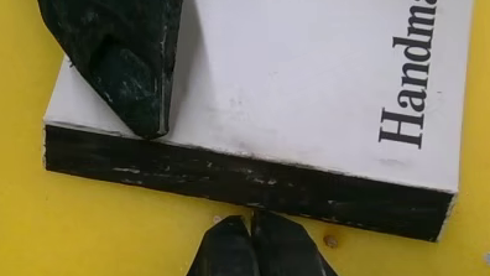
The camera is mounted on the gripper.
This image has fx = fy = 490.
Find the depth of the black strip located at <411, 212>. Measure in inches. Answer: 3.7
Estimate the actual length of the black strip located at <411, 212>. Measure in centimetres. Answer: 8.2
